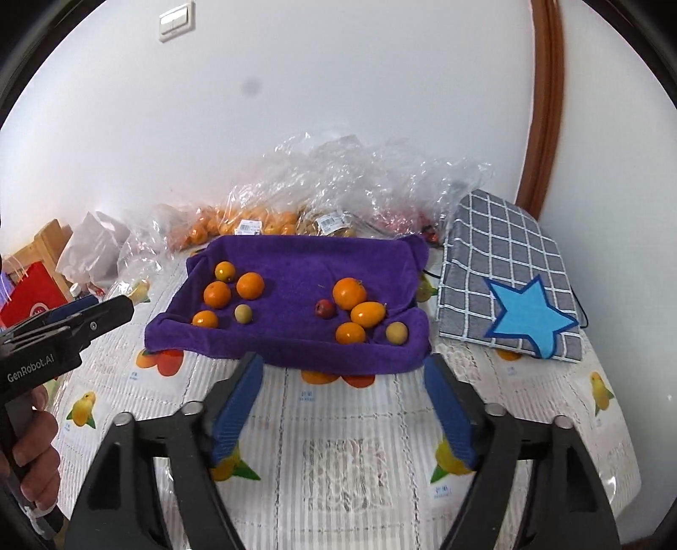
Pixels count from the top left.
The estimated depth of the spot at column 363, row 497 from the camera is 177 mm.
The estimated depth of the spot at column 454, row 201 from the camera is 373 mm.
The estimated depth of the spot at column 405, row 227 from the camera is 430 mm.
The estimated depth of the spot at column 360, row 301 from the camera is 326 mm.
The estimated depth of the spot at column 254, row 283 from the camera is 351 mm.
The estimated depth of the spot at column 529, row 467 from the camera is 170 mm.
